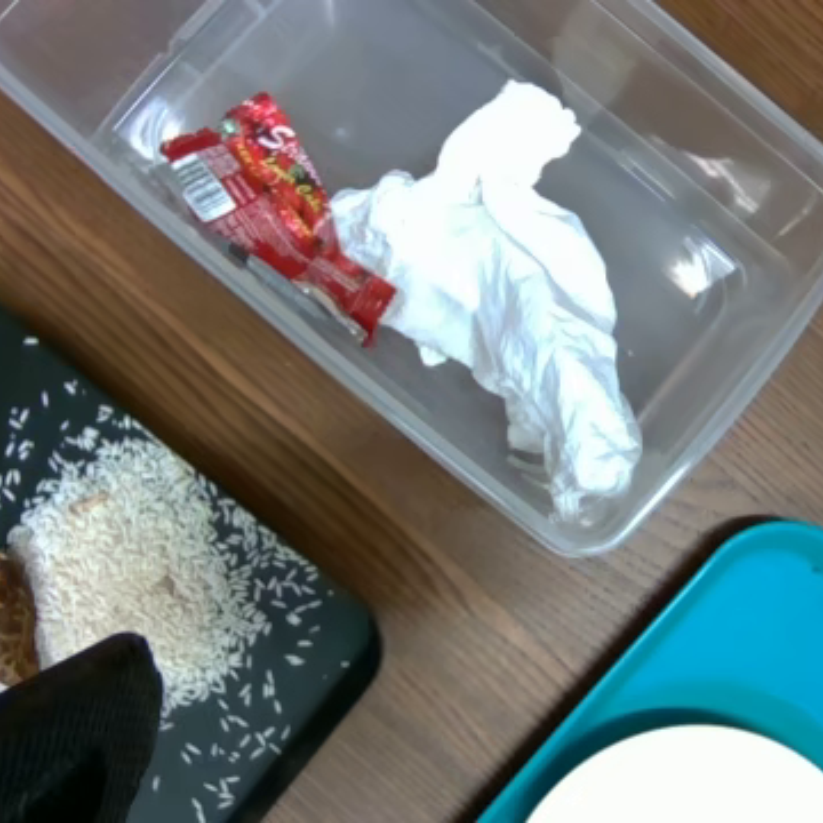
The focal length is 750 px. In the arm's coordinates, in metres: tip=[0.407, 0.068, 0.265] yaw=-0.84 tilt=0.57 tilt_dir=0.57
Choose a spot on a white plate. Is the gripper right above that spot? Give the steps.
White plate: pixel (684, 773)
Spot straight below the gripper: (458, 543)
Gap right in the image ≈ 0.110 m
Gap up in the image ≈ -0.111 m
Image right, in the arm's axes = (cos(yaw), sin(yaw)) = (cos(-0.84), sin(-0.84)) = (0.667, -0.745)
Image up, in the arm's axes = (-sin(yaw), cos(yaw)) = (0.745, 0.667)
Move = gap right · image right + gap up · image up = 0.110 · (0.667, -0.745) + (-0.111) · (0.745, 0.667) = (-0.009, -0.156) m
Goal = tip + move = (0.407, 0.068) + (-0.009, -0.156) = (0.398, -0.088) m
Distance to move = √((-0.009)² + (-0.156)²) = 0.156 m
Lined up (within 0.02 m)? 0.156 ≥ 0.02, so no
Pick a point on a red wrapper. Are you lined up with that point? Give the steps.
Red wrapper: pixel (243, 168)
Spot straight below the gripper: (458, 543)
Gap right in the image ≈ -0.105 m
Gap up in the image ≈ 0.176 m
Image right, in the arm's axes = (cos(yaw), sin(yaw)) = (cos(-0.84), sin(-0.84)) = (0.667, -0.745)
Image up, in the arm's axes = (-sin(yaw), cos(yaw)) = (0.745, 0.667)
Move = gap right · image right + gap up · image up = -0.105 · (0.667, -0.745) + 0.176 · (0.745, 0.667) = (0.061, 0.196) m
Goal = tip + move = (0.407, 0.068) + (0.061, 0.196) = (0.468, 0.264) m
Distance to move = √(0.061² + 0.196²) = 0.205 m
Lined up (within 0.02 m)? 0.205 ≥ 0.02, so no
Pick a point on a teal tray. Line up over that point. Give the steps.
Teal tray: pixel (750, 659)
Spot straight below the gripper: (458, 543)
Gap right in the image ≈ 0.146 m
Gap up in the image ≈ -0.057 m
Image right, in the arm's axes = (cos(yaw), sin(yaw)) = (cos(-0.84), sin(-0.84)) = (0.667, -0.745)
Image up, in the arm's axes = (-sin(yaw), cos(yaw)) = (0.745, 0.667)
Move = gap right · image right + gap up · image up = 0.146 · (0.667, -0.745) + (-0.057) · (0.745, 0.667) = (0.055, -0.147) m
Goal = tip + move = (0.407, 0.068) + (0.055, -0.147) = (0.462, -0.079) m
Distance to move = √(0.055² + (-0.147)²) = 0.157 m
Lined up before moving (within 0.02 m)? 0.157 ≥ 0.02, so no
